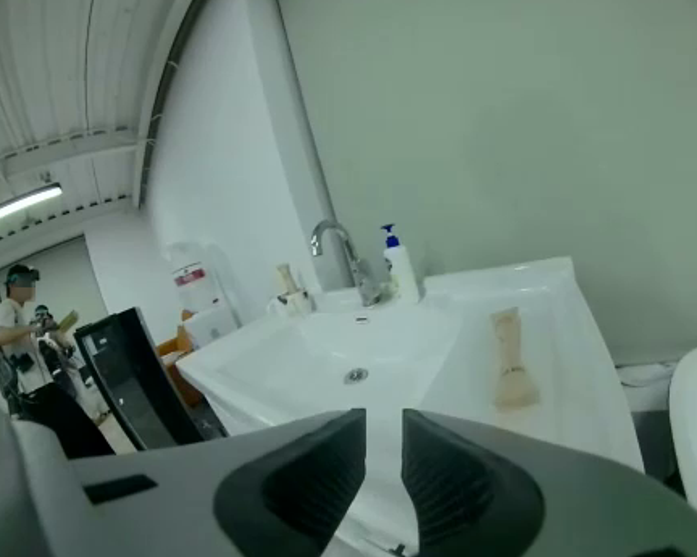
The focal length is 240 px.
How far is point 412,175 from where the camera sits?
70.6 cm

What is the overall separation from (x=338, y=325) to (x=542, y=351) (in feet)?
1.83

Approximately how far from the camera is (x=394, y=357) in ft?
1.96

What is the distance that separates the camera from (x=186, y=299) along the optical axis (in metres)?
1.51

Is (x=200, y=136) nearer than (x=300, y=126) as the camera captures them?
No

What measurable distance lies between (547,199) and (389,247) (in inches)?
16.88

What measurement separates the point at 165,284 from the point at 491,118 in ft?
12.96

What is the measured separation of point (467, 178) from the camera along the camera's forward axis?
1.970ft

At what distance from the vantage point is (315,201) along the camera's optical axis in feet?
3.06

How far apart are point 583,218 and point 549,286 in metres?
0.23

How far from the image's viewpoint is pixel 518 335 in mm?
296

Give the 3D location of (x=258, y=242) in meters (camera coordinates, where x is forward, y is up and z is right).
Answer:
(1.111, 0.162, -0.412)

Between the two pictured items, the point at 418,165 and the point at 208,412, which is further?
the point at 208,412

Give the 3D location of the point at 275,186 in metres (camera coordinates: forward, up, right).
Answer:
(0.902, 0.347, -0.284)

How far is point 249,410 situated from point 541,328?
0.46 meters

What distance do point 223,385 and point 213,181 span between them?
1212 millimetres

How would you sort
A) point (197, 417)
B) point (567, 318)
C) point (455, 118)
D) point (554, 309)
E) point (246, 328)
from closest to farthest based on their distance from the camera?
point (567, 318) → point (554, 309) → point (455, 118) → point (246, 328) → point (197, 417)

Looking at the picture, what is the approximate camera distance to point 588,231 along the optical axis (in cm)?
42.6

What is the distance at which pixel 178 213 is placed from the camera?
6.363ft

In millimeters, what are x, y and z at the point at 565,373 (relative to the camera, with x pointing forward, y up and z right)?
(186, -102, 227)

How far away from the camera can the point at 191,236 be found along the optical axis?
72.27 inches

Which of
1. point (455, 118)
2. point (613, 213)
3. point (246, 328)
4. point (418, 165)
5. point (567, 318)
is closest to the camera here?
point (567, 318)

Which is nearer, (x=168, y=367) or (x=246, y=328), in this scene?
(x=246, y=328)
